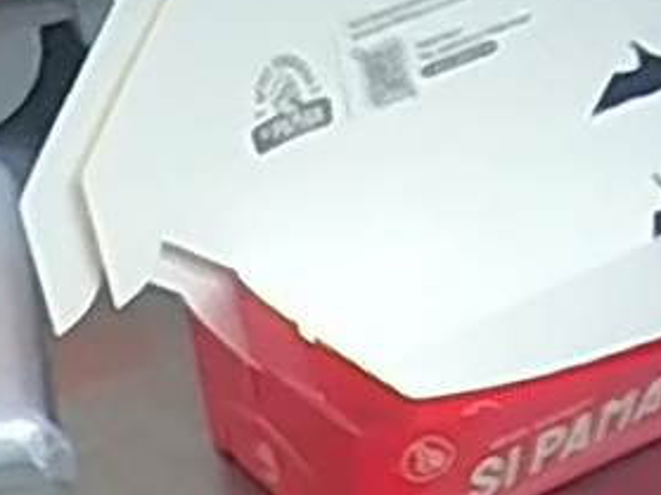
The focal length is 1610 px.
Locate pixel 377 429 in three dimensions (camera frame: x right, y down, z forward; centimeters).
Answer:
(1.5, 5.8, 50.6)

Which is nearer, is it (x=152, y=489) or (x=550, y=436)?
(x=550, y=436)

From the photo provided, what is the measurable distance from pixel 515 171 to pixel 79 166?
209 mm

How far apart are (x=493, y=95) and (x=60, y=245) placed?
203 millimetres

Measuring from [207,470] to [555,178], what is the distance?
0.20 metres

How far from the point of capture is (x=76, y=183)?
53.2 centimetres

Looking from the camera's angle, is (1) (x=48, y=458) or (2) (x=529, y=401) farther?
(1) (x=48, y=458)

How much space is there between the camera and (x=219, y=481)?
591mm

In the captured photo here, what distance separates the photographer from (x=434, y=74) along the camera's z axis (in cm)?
63.0

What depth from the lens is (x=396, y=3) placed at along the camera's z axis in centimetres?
61.7

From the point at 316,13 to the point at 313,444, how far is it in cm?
16.8

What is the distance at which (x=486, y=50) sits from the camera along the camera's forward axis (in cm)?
64.1

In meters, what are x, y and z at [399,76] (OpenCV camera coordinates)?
(0.026, -0.065, 0.624)

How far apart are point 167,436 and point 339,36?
0.534ft

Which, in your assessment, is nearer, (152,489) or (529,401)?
(529,401)

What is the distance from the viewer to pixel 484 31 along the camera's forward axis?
2.104ft

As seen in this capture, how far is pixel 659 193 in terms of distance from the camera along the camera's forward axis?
687 millimetres

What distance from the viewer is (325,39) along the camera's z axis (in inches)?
23.78

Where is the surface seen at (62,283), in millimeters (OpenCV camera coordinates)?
(-89, 12, 536)

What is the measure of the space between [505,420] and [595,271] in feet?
0.63

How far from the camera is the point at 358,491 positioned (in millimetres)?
518
